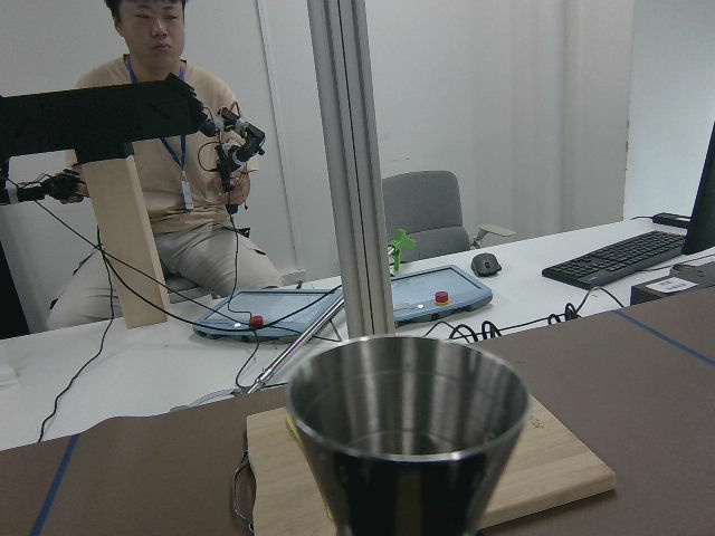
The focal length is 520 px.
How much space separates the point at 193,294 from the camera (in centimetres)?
157.2

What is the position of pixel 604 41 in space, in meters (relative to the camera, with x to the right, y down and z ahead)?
(1.055, -0.981, 2.214)

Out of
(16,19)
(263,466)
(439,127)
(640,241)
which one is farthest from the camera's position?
(439,127)

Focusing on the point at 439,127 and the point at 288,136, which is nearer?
the point at 288,136

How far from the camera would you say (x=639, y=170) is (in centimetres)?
228.3

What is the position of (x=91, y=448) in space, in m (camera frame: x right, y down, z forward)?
(-0.323, 0.215, 0.627)

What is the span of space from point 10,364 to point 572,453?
3.749 ft

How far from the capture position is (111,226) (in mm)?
1170

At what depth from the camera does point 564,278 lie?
48.04 inches

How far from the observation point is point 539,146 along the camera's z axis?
2693 millimetres

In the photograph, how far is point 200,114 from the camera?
3.852ft

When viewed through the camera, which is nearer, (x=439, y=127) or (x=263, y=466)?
(x=263, y=466)

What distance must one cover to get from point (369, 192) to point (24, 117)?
33.37 inches

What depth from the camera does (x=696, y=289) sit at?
94.9cm

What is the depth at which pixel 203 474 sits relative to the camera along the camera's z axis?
56.3cm

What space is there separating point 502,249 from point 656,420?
0.966m

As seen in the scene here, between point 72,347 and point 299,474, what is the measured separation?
0.878 m

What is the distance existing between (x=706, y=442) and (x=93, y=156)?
3.862 feet

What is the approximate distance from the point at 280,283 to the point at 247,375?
531 mm

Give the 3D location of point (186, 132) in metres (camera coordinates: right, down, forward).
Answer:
(-0.381, -0.307, 1.150)

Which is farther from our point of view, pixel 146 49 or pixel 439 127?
pixel 439 127

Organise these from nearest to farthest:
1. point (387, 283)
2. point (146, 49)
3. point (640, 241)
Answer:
point (387, 283) → point (640, 241) → point (146, 49)

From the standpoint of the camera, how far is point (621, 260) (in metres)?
1.264
